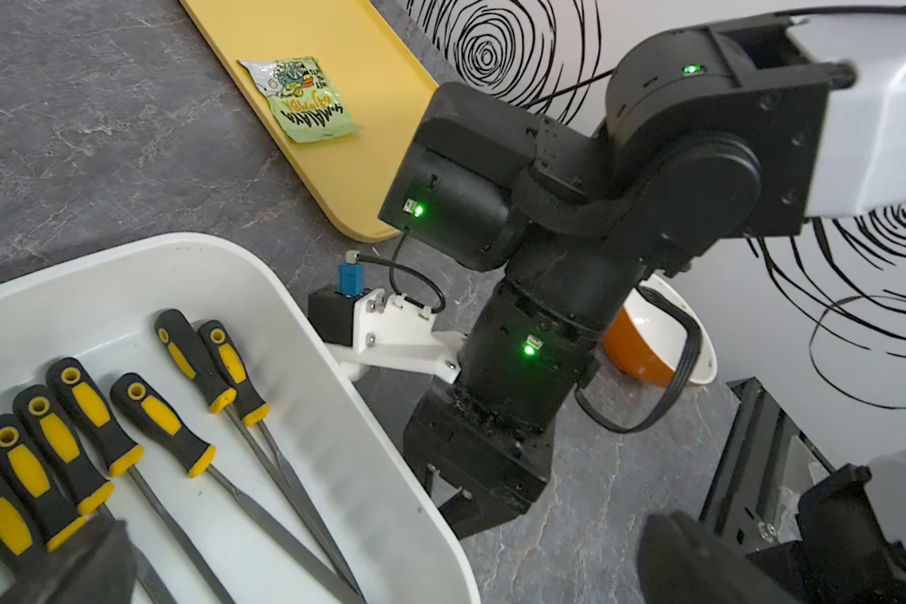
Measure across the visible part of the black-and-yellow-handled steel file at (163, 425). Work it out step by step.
True span ≈ 6.2 cm
Endpoints: (116, 380), (208, 468)
Span in pixels = sqrt((208 - 116)^2 + (468 - 380)^2) = 127 px
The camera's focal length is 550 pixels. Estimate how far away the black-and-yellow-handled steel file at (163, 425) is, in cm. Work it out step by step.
Distance from the camera = focal length * true span / span in pixels = 550 * 6.2 / 127 = 26.9 cm
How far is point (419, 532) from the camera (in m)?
0.27
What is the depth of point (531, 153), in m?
0.23
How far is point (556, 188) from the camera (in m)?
0.23
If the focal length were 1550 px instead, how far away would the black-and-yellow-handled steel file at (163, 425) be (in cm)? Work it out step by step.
Distance from the camera = focal length * true span / span in pixels = 1550 * 6.2 / 127 = 75.7 cm
